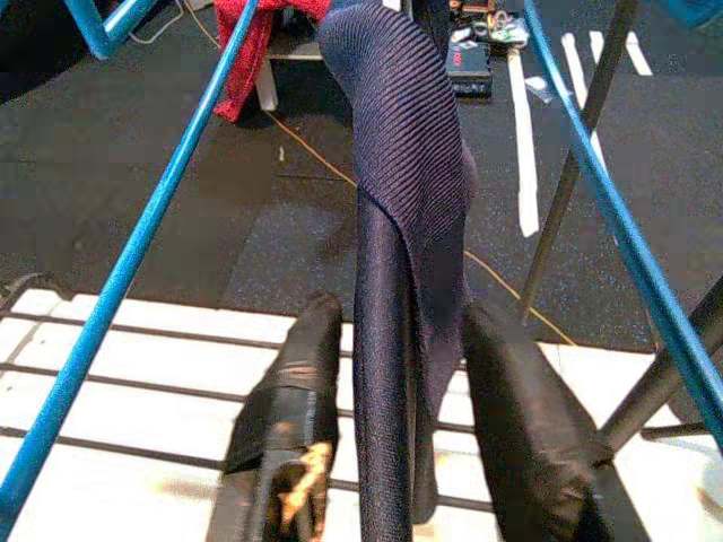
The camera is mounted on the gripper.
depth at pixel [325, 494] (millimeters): 66
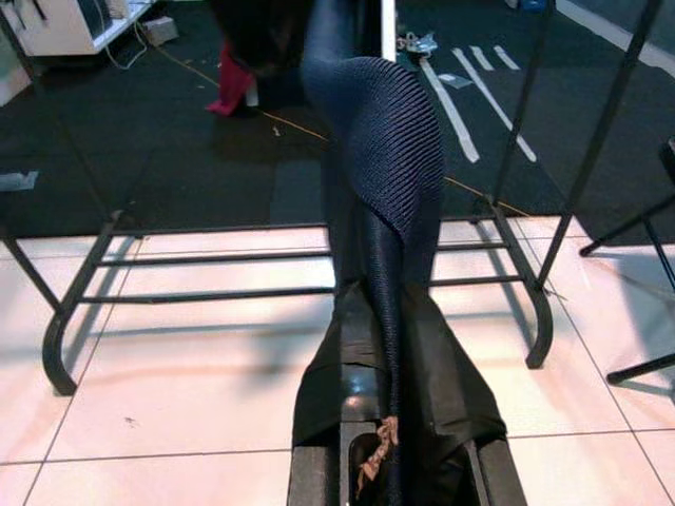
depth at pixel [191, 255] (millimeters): 1078
